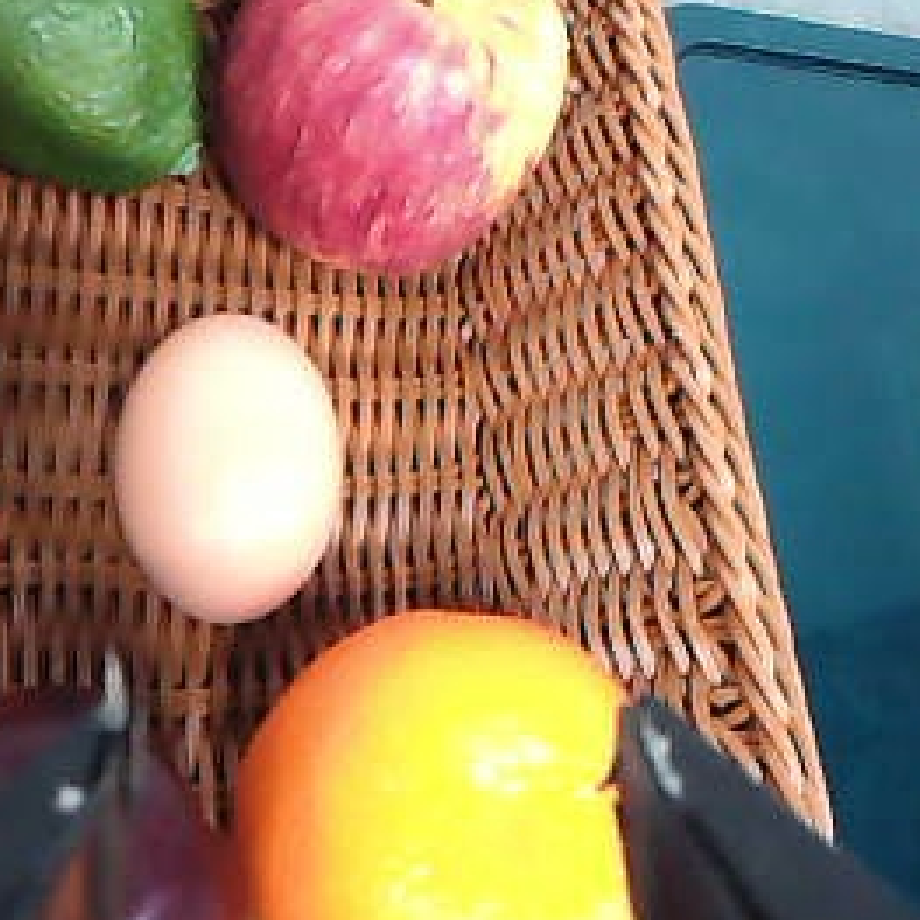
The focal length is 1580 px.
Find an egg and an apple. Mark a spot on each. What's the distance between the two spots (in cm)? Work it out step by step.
Egg: pixel (229, 439), depth ~ 29.3 cm
Apple: pixel (393, 75), depth ~ 30.4 cm
Gap in the image plane ~ 7.6 cm
Depth gap = 30.4 - 29.3 = 1.1 cm
Total distance = sqrt(gap in the image plane**2 + depth gap**2) = sqrt(7.6**2 + 1.1**2) = 7.7 cm
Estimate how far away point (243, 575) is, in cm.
29.2
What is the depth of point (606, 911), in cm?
26.1
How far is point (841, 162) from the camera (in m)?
0.445
